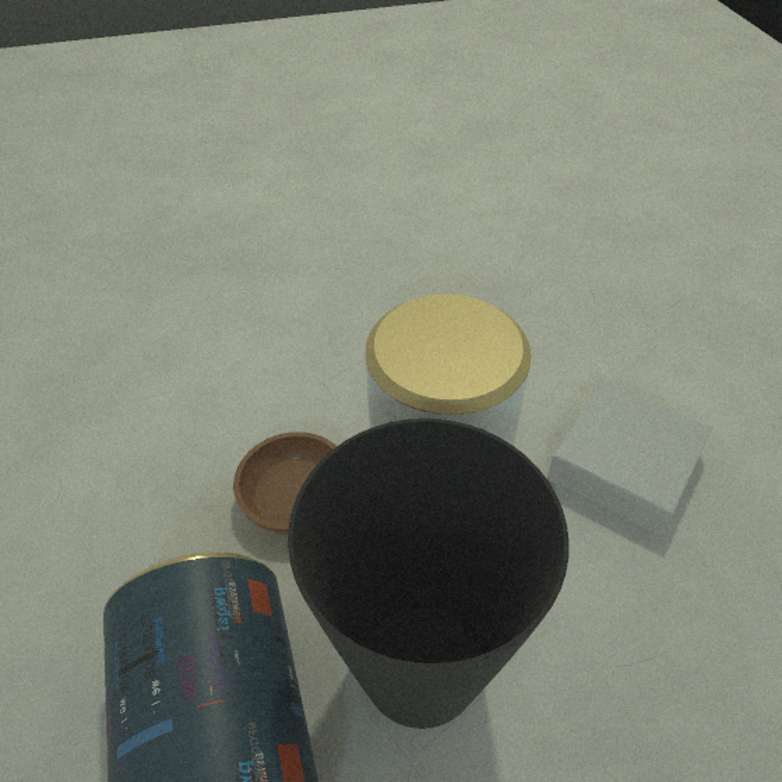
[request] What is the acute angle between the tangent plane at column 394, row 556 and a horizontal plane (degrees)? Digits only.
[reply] 82
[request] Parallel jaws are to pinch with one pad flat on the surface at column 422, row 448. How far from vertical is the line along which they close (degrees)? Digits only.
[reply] 83
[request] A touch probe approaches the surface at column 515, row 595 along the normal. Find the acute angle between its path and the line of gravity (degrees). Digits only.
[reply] 82
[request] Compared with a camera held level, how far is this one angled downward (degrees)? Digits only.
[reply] 49
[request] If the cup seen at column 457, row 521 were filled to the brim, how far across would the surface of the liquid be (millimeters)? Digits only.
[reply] 88
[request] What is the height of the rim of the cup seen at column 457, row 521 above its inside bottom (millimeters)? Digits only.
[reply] 123
